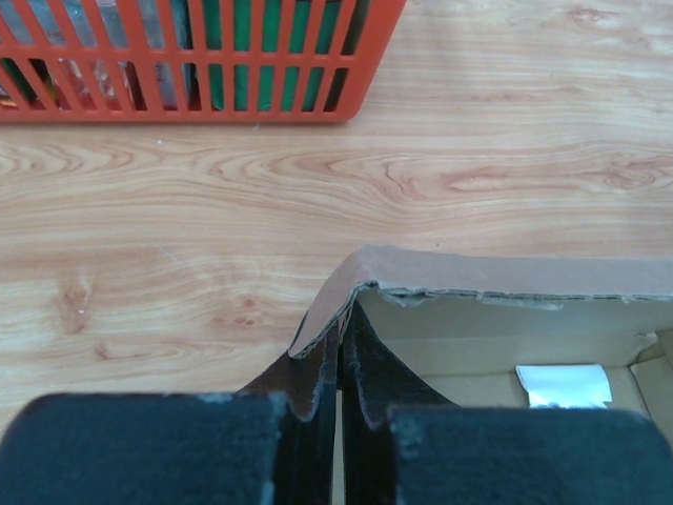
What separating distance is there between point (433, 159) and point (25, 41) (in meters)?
0.25

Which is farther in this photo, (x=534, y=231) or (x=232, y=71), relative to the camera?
(x=534, y=231)

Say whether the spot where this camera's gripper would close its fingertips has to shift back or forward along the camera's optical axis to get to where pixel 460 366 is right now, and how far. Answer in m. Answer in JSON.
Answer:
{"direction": "forward", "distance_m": 0.096}

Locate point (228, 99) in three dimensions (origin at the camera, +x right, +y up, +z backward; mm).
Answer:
(-66, 93, -278)

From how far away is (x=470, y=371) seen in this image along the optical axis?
0.25 metres

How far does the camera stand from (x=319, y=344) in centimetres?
10.5

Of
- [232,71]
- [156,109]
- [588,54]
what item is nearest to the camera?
[232,71]

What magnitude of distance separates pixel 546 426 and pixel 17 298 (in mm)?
278

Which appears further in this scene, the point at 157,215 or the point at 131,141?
the point at 131,141

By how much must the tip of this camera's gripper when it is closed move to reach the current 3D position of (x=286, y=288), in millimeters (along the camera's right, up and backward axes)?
(-30, -2, -113)

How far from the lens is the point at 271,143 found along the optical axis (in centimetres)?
31.0

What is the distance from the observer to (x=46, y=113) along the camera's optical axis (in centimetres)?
27.4

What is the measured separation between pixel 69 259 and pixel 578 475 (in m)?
0.28

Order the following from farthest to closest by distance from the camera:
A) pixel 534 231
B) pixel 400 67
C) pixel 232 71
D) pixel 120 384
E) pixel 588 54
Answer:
pixel 588 54 > pixel 400 67 > pixel 534 231 > pixel 232 71 > pixel 120 384

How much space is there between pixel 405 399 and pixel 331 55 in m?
0.22

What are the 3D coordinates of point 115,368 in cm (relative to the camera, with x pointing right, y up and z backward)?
(-11.2, -5.9, -23.1)

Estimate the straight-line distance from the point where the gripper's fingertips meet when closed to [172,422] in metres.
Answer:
0.12

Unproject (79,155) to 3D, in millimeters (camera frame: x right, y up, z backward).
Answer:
(-161, 61, -286)

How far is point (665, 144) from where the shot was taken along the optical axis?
36.3 cm

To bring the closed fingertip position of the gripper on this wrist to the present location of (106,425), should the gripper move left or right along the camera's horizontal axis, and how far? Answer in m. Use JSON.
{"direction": "left", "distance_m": 0.018}

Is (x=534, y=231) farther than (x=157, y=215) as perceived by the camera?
Yes

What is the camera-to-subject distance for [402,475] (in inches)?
1.21

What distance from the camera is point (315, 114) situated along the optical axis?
0.983ft

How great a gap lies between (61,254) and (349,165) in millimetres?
182

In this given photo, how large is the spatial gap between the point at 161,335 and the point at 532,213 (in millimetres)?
249

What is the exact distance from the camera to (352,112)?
0.30 metres

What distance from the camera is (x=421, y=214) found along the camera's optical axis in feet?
0.98
